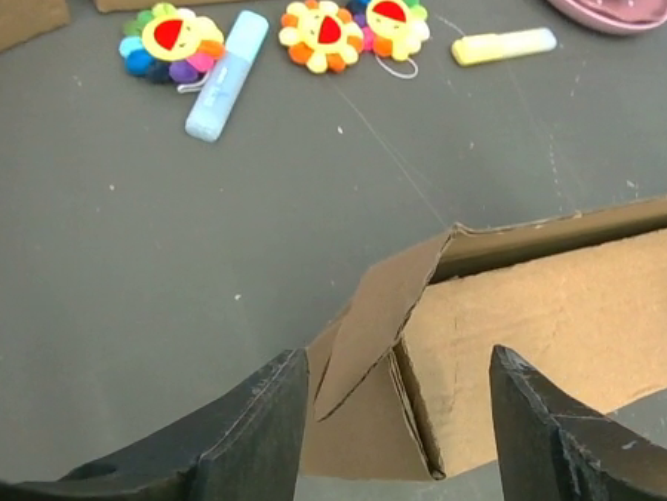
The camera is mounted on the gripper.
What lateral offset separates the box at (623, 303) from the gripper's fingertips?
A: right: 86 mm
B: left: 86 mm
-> A
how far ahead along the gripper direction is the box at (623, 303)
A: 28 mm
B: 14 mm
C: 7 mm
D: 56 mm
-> D
